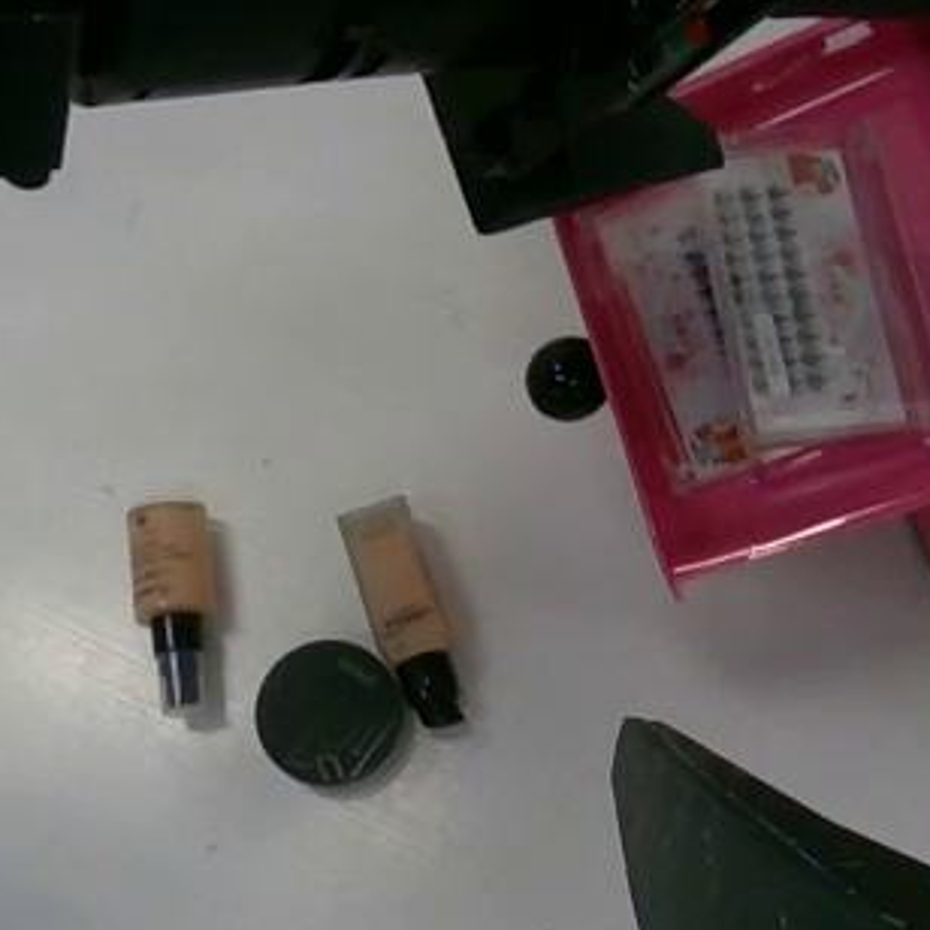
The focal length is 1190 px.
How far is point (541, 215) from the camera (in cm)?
33.7
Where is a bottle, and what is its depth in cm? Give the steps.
Pixel: (381, 535)
Opposite edges: (370, 508), (443, 726)
Apparent size = sqrt((443 - 370)**2 + (726 - 508)**2) = 230 px
Actual size ~ 9.8 cm
Depth = focal length * actual size / apparent size = 1190 * 9.8 / 230 = 50.7 cm
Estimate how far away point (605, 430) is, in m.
0.54
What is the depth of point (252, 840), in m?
0.51
